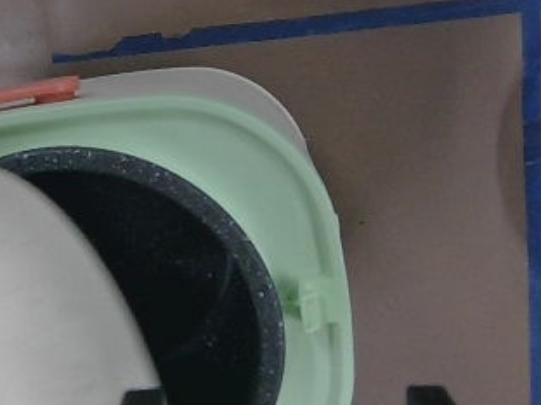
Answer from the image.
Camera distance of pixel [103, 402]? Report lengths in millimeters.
196
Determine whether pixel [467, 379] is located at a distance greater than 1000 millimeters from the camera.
no
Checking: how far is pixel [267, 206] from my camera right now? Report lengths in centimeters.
25.3
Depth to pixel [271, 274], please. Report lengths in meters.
0.257
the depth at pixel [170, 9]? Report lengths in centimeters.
40.8
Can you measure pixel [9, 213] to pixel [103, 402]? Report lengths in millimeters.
54
